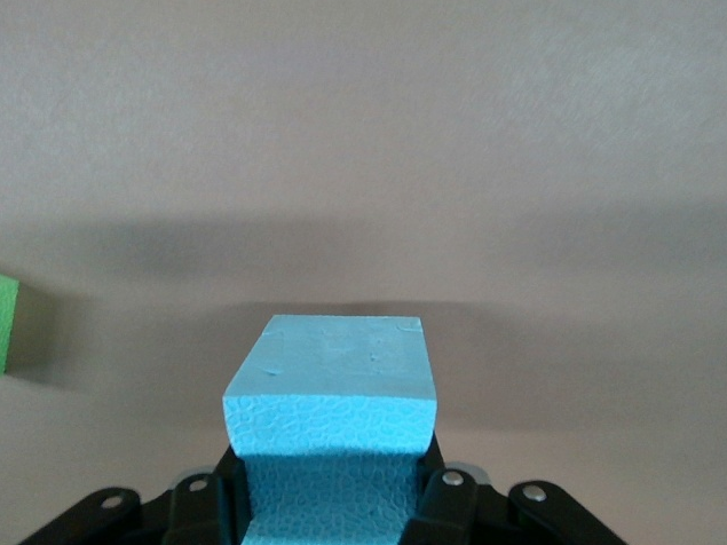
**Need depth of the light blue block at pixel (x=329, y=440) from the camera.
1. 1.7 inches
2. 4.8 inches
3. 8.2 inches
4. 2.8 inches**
2. 4.8 inches

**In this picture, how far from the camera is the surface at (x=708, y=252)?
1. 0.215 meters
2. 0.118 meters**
1. 0.215 meters

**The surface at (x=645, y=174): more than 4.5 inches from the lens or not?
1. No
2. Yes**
2. Yes

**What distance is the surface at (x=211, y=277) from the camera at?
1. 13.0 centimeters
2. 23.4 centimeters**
2. 23.4 centimeters

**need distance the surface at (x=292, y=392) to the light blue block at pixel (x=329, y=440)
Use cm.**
1.7 centimeters

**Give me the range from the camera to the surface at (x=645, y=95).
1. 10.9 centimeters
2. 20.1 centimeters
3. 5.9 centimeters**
2. 20.1 centimeters

